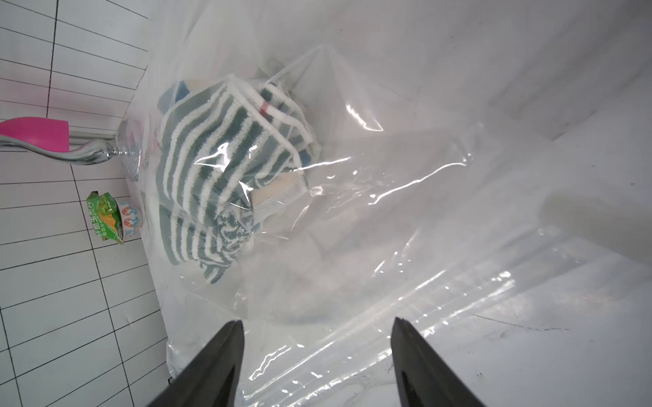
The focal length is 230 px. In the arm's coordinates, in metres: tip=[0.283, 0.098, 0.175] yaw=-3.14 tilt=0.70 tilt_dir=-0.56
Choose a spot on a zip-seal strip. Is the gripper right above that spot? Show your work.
Zip-seal strip: at (441, 299)
Spot straight below the gripper: (414, 243)
Error right in the image ≈ 0.027 m
Error up in the image ≈ -0.047 m
Image right, in the arm's axes = (cos(yaw), sin(yaw)) = (cos(-3.14), sin(-3.14)) = (-1.000, -0.002)
Image up, in the arm's axes = (-sin(yaw), cos(yaw)) = (0.002, -1.000)
Move = error right × image right + error up × image up = 0.027 × (-1.000, -0.002) + (-0.047) × (0.002, -1.000) = (-0.027, 0.047) m
Goal = tip + move = (0.283, 0.098) + (-0.027, 0.047) = (0.256, 0.145) m
Length of the move = √((-0.027)² + 0.047²) = 0.054 m
Lined up (within 0.02 m)? 0.054 ≥ 0.02, so no
